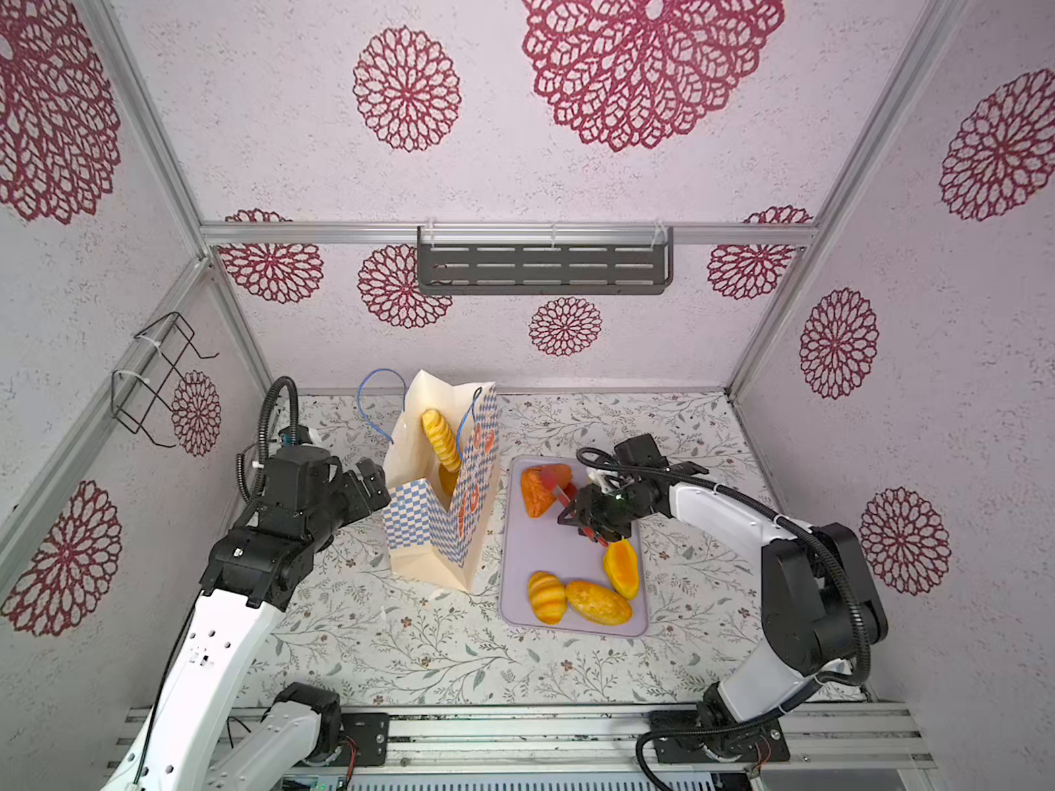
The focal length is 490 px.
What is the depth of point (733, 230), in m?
0.96
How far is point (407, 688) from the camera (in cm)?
80.5
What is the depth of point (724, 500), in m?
0.59
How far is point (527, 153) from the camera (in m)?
0.85
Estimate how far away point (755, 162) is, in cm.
87.1
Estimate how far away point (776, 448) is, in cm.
114.6
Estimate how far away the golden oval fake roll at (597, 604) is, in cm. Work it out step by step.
Edges: (565, 590), (629, 618)
Real size ≈ 11.7 cm
Size in pixels = √((629 - 565)² + (618 - 590)²) = 70 px
Depth = focal length · real size / size in pixels = 490 · 11.7 / 70 = 81.9 cm
